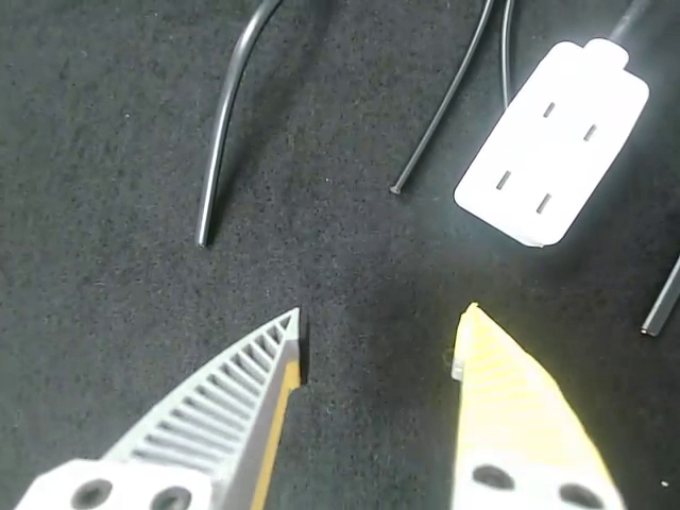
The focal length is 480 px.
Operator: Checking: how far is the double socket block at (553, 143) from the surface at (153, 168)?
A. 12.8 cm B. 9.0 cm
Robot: A. 12.8 cm
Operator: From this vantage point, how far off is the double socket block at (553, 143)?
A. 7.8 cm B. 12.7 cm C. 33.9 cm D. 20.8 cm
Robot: B. 12.7 cm
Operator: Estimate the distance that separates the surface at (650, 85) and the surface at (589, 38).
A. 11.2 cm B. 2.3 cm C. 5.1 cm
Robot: B. 2.3 cm
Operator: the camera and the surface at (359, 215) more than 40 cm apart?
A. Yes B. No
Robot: B. No
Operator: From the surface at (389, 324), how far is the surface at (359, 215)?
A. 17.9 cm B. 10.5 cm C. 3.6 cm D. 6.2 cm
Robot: C. 3.6 cm
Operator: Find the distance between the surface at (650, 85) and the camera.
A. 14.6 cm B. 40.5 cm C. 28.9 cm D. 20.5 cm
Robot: A. 14.6 cm
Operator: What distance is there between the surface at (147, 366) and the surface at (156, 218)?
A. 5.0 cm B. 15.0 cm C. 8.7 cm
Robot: A. 5.0 cm
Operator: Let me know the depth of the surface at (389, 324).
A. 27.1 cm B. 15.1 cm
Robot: B. 15.1 cm
